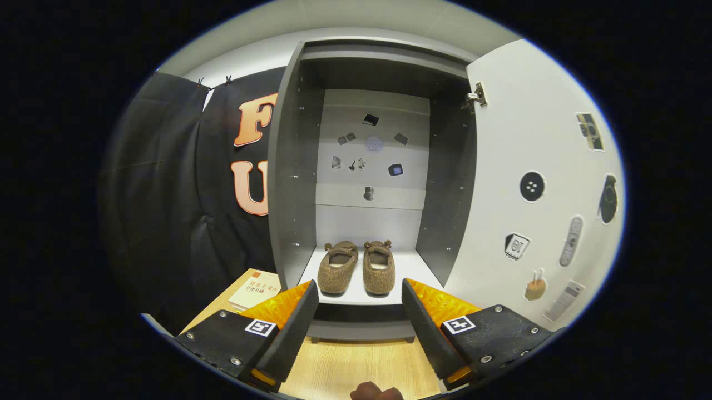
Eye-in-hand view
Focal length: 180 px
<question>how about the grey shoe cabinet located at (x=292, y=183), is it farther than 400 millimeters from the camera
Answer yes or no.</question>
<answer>No</answer>
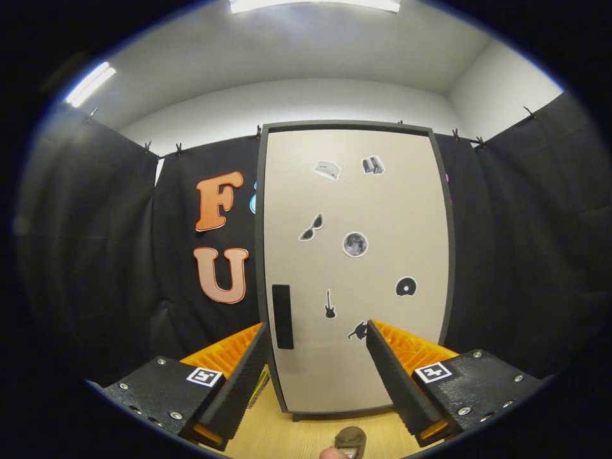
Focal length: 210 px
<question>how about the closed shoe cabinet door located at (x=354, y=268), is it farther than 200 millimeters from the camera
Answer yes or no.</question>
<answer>Yes</answer>
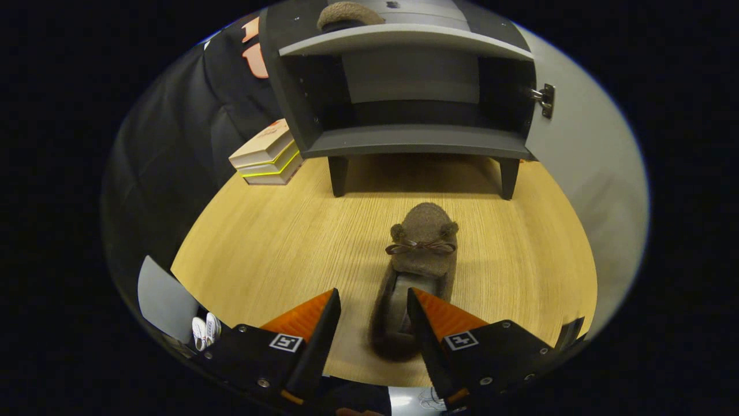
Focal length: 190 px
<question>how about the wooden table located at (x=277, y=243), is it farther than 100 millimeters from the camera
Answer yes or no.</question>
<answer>Yes</answer>
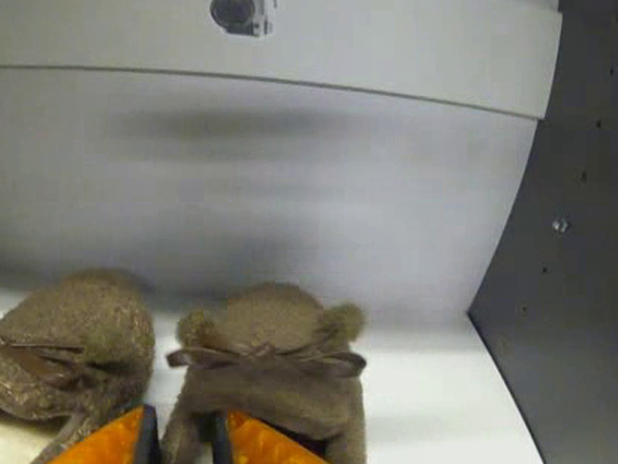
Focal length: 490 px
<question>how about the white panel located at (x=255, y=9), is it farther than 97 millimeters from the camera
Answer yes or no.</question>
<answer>Yes</answer>
